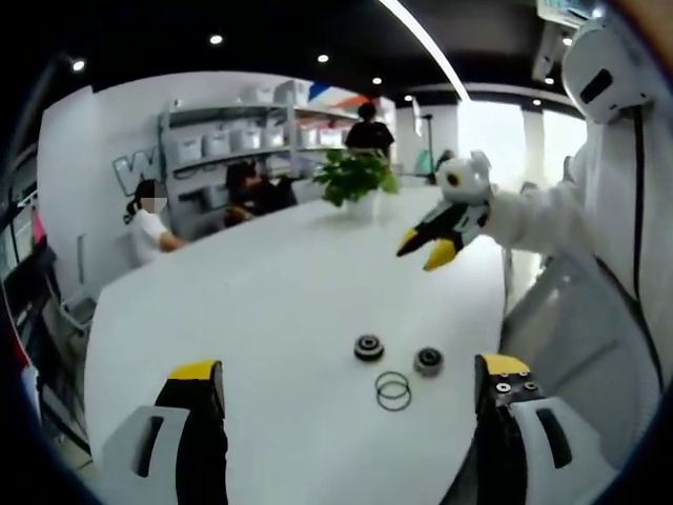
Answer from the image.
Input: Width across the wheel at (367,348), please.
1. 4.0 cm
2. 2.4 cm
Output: 1
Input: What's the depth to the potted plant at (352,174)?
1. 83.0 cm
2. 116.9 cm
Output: 1
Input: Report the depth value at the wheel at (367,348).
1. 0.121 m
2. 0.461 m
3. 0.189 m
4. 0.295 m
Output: 4
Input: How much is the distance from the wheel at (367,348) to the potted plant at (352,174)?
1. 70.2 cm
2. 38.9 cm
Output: 1
